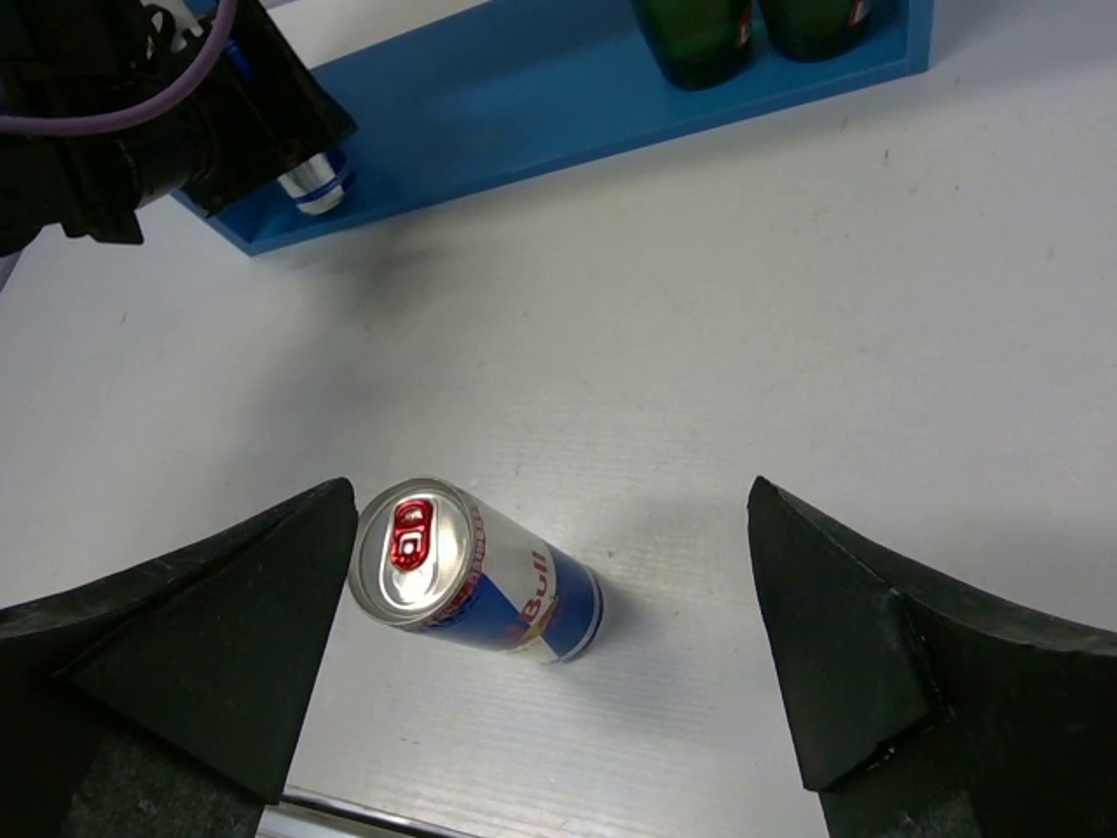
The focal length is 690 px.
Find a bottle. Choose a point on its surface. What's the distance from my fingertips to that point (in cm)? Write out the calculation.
Where the fingertips would meet: pixel (548, 500), depth ≈ 14.9 cm
Bottle: pixel (695, 39), depth ≈ 40.6 cm
Forward = object depth − fingertip depth = 40.6 − 14.9 = 25.7 cm
Right of the fingertips ≈ 7.8 cm
Down from the fingertips ≈ -24.3 cm
Straight-line distance = √(forward² + right² + down²) = √(25.7² + 7.8² + (-24.3)²) = 36.2 cm
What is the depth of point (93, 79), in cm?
32.6
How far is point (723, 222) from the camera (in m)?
0.40
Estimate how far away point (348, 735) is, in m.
0.36
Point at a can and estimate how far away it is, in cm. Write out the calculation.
Location: (444, 568)
Edge pixels: (463, 644), (494, 509)
Apparent span = √((494 − 463)² + (644 − 509)²) = 139 px
Actual span ≈ 4.9 cm
Distance = focal length × actual span ÷ apparent span = 690 × 4.9 ÷ 139 = 24.3 cm
